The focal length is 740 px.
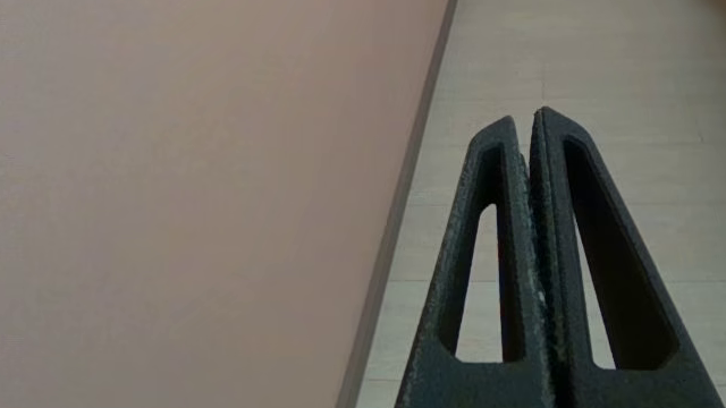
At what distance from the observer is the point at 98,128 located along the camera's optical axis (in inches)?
18.68

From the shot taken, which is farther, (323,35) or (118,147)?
(323,35)

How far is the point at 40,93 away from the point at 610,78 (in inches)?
57.17

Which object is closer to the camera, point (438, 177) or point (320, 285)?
point (320, 285)

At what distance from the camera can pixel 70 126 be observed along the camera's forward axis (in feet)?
1.47

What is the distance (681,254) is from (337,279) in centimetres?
56.1

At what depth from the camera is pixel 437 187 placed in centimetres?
137.8

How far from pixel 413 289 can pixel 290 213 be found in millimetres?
403

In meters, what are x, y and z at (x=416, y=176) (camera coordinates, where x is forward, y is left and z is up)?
(1.426, -0.111, 0.054)

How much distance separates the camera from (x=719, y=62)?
163.4cm

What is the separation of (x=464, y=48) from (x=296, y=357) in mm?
1270

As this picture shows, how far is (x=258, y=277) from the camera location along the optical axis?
2.357ft

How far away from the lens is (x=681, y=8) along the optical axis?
1928 millimetres

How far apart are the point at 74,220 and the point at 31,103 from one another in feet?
0.24

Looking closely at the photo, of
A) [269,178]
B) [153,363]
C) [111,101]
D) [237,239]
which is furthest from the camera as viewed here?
[269,178]

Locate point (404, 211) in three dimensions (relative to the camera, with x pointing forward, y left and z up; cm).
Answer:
(133.3, -8.1, -1.2)

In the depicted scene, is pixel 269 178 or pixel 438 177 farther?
pixel 438 177

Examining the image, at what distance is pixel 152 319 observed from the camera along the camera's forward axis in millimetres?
536

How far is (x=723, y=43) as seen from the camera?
5.645ft

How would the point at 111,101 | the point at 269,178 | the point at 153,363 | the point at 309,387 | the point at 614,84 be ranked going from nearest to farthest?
the point at 111,101
the point at 153,363
the point at 269,178
the point at 309,387
the point at 614,84

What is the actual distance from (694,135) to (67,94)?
1272 millimetres

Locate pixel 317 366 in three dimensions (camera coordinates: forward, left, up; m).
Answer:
(0.880, 0.048, -0.187)

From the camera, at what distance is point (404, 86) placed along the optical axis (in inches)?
54.70
